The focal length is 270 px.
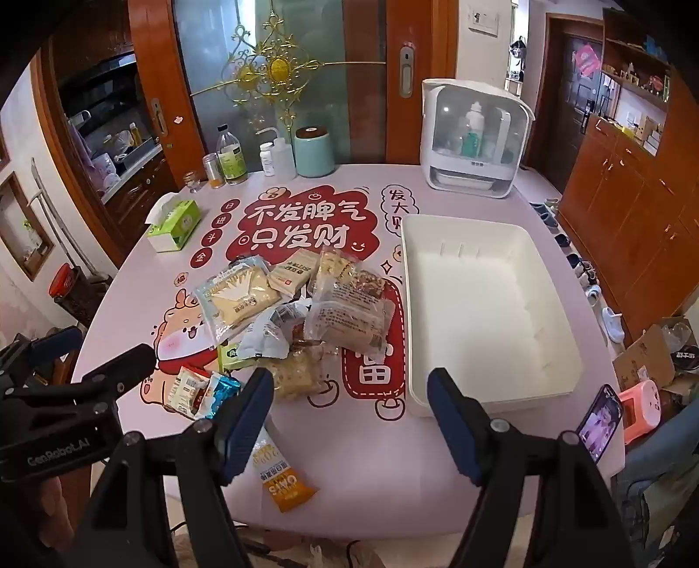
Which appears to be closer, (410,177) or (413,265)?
(413,265)

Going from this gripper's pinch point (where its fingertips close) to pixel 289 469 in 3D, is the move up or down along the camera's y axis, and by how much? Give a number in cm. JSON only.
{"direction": "down", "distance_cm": 16.6}

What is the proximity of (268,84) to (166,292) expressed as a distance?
63.7cm

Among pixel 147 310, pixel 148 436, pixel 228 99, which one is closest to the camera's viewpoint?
pixel 148 436

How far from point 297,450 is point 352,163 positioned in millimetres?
833

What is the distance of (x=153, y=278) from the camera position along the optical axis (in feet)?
1.653

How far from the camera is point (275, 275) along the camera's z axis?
0.431 m

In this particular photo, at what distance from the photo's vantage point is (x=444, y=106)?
0.468 meters

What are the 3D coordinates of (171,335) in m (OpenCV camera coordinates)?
(-0.332, 0.065, 0.411)

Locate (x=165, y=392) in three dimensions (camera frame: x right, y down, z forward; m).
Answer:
(-0.305, 0.151, 0.346)

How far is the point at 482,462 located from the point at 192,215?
737mm

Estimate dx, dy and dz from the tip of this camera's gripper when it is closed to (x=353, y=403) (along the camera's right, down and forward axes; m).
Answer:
(0.003, 0.101, 0.211)

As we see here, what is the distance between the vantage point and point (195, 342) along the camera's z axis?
402 mm

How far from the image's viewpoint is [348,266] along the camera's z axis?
1.415 feet

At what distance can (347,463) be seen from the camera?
291 millimetres

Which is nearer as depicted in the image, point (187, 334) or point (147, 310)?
point (187, 334)

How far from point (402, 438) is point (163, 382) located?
0.387 metres

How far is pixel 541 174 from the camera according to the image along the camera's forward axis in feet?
7.712

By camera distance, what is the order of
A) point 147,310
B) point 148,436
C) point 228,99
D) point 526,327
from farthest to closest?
point 228,99 → point 147,310 → point 526,327 → point 148,436

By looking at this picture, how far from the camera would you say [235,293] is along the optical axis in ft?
1.396

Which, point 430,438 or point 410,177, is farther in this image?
point 410,177

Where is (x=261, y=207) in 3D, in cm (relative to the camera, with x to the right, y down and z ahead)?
(-22.9, -24.0, 63.0)

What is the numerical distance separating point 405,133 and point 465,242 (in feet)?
1.492

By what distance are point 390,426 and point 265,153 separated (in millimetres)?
756

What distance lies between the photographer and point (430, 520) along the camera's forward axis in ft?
0.775

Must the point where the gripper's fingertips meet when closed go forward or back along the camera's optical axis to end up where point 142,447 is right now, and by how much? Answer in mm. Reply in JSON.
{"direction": "back", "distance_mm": 68}

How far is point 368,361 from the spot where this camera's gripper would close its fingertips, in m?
0.254
